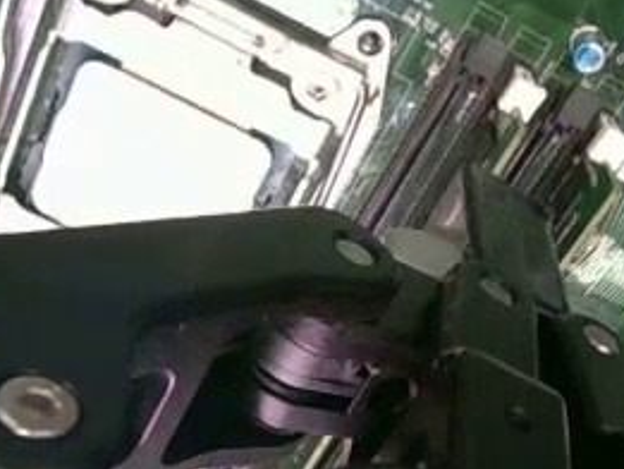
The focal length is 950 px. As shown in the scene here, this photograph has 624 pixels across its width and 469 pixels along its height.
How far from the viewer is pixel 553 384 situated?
121mm

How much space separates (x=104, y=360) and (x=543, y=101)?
12.4cm

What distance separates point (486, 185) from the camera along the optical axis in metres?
0.161

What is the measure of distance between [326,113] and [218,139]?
2.3 centimetres

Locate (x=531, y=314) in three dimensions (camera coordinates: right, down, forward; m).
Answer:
(0.030, 0.011, 0.129)

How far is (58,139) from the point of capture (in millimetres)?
208

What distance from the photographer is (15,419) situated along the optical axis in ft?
0.240

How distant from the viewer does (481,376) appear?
0.326ft

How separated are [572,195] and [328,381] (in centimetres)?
8.9

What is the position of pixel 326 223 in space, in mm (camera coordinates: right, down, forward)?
(2, -1, 121)

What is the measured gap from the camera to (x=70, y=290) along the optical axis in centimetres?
9.0

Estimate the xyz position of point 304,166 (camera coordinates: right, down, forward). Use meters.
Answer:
(-0.001, -0.014, 0.205)

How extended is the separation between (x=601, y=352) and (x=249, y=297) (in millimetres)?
53

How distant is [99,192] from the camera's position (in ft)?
0.696

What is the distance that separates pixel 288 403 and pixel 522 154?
0.100 meters

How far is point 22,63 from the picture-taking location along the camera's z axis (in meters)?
0.203

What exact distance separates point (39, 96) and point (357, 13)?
6.9cm

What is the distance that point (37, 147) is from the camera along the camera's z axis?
211 mm
